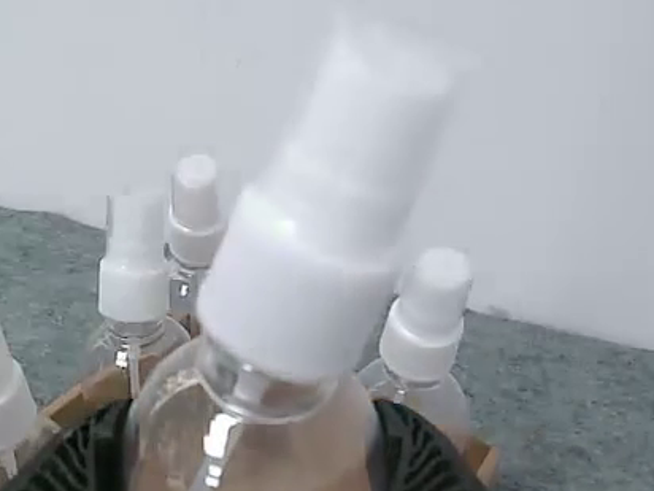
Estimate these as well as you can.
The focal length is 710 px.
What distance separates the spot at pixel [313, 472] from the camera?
111 mm
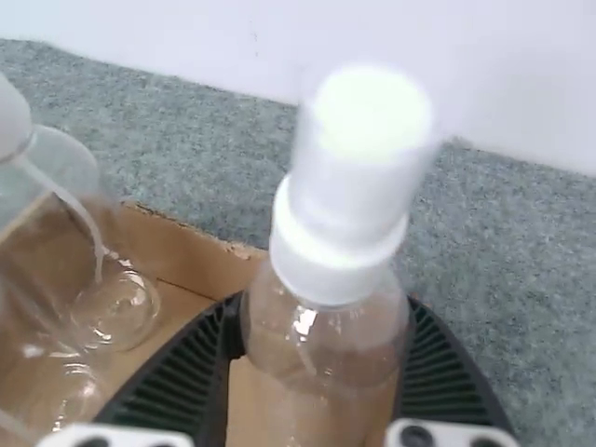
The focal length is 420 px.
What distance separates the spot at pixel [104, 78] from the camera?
289 mm
